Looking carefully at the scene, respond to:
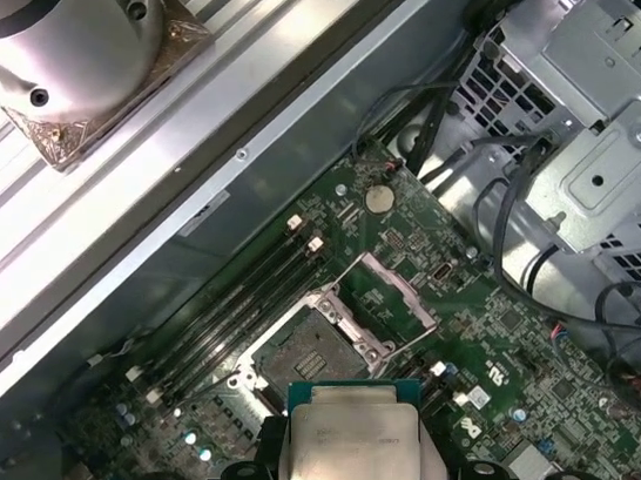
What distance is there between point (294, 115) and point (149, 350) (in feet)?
0.70

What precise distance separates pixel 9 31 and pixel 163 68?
105 mm

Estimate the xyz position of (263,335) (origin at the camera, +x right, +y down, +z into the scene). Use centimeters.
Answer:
(-3.9, 6.6, 32.0)

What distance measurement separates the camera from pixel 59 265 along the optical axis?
357mm

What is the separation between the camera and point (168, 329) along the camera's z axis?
1.062 ft

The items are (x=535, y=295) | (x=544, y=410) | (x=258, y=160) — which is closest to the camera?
(x=258, y=160)

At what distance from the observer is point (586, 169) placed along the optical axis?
244 millimetres

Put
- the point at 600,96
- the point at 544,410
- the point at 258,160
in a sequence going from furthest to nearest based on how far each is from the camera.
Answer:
the point at 544,410
the point at 600,96
the point at 258,160

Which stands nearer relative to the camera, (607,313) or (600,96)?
(600,96)

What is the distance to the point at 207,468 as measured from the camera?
1.024ft

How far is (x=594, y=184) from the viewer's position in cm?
24.3

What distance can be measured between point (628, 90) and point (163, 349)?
0.32 metres

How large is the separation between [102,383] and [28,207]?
0.15 metres

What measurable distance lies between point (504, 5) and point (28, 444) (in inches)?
14.13

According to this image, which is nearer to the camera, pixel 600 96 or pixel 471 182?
pixel 600 96

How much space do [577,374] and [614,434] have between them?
52 millimetres

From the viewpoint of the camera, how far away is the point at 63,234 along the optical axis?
36.0 centimetres

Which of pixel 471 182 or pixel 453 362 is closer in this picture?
pixel 453 362

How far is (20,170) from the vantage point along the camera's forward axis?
368mm

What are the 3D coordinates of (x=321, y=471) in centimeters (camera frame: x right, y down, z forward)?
(0.0, 7.6, 14.9)

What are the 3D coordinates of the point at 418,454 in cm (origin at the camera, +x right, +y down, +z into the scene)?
(3.2, 7.1, 15.0)

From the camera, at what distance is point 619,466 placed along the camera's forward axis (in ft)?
0.99

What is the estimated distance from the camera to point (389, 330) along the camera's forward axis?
1.046 ft
